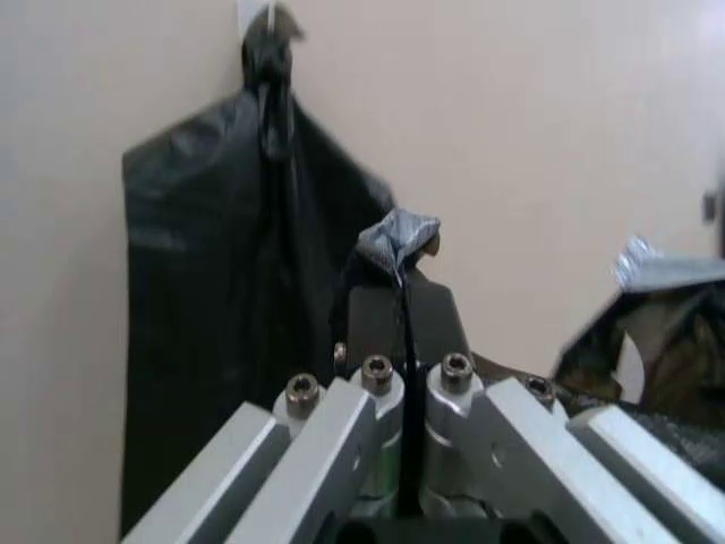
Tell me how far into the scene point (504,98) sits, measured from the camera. Approx. 27.2 inches.
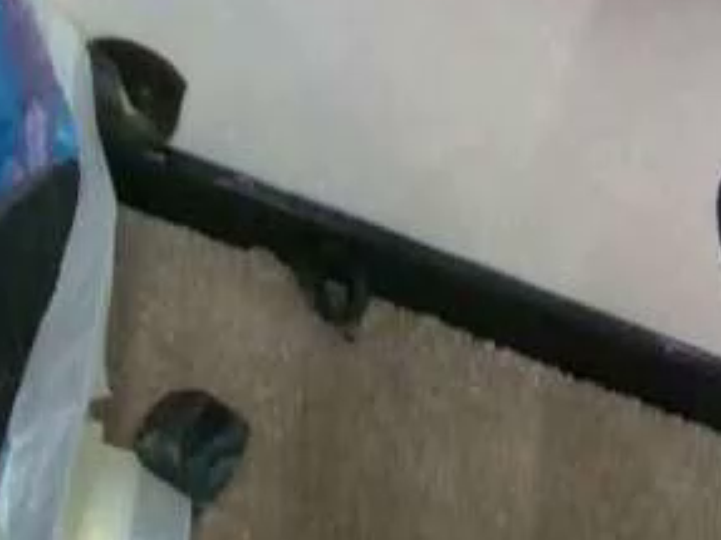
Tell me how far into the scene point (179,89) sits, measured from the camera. Approx. 19.5 inches.
